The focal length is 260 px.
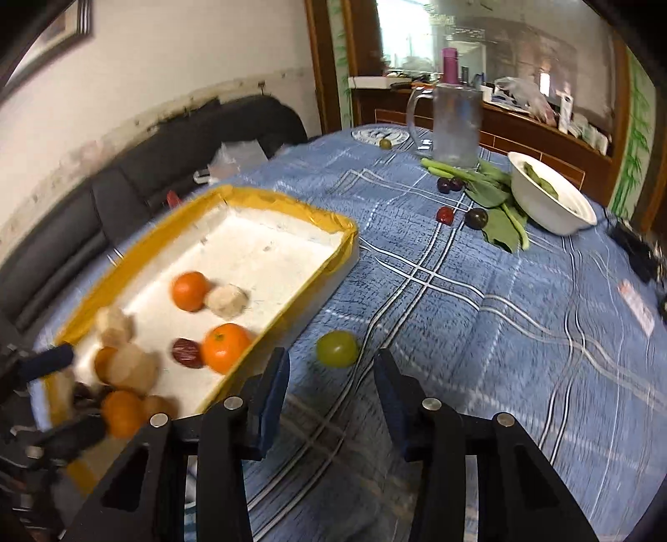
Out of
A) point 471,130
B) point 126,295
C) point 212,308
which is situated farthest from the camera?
point 471,130

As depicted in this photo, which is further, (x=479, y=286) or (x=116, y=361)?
(x=479, y=286)

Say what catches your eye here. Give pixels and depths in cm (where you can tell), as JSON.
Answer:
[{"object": "glass mug", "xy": [454, 124]}, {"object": "blue checked tablecloth", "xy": [500, 313], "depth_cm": 16.5}, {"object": "red date", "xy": [445, 214], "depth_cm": 24.5}, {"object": "small green fruit", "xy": [385, 144], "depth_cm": 41.7}, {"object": "white bowl", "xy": [550, 200]}]

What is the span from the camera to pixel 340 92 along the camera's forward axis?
45.82 inches

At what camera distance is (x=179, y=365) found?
0.164m

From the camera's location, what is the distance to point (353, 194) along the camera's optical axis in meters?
0.303

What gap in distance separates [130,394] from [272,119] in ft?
4.112

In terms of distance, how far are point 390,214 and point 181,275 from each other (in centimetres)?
21.1

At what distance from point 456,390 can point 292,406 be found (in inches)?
3.99

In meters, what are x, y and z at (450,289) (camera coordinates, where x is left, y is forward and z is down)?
(-0.097, 0.189, 0.001)

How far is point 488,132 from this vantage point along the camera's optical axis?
69.1 cm

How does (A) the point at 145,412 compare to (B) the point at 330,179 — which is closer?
(A) the point at 145,412

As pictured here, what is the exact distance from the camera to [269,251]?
0.785 ft

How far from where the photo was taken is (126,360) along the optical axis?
0.135 m

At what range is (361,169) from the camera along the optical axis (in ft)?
1.175

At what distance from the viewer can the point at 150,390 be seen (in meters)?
0.149

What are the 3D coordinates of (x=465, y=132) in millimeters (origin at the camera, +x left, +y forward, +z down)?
(-201, 289, -229)

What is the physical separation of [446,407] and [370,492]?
7.7cm
